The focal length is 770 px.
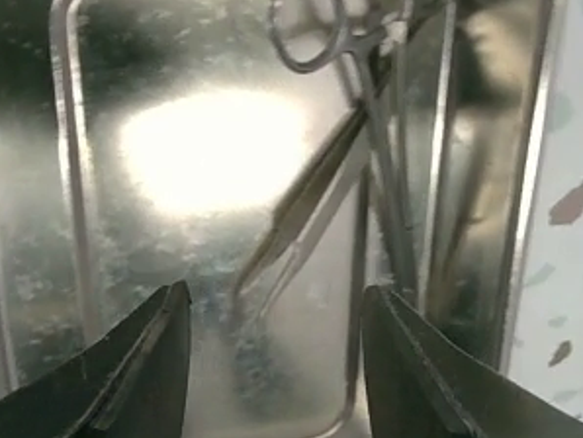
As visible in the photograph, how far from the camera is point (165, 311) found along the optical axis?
12.7cm

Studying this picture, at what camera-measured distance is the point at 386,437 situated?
11.8 centimetres

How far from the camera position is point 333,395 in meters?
0.286

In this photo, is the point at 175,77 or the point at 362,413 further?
the point at 362,413

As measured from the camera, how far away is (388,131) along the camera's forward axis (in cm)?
24.8

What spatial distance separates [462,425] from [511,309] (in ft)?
0.531

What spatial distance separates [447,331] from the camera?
0.941 ft

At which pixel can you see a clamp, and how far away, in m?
[378,118], 0.245 m

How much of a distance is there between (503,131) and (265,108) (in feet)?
0.234

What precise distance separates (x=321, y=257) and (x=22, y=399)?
0.575 feet

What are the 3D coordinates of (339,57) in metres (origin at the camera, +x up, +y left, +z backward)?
(0.049, -0.014, -0.233)

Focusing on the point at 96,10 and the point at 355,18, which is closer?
the point at 96,10

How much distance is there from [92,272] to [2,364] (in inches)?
1.55

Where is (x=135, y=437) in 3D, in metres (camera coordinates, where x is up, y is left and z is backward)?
(-0.027, 0.019, -0.096)

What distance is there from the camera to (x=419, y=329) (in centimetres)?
11.9

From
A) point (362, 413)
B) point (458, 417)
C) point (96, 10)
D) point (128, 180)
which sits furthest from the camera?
point (362, 413)

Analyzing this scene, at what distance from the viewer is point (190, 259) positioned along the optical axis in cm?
24.4

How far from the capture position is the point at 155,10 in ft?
0.690
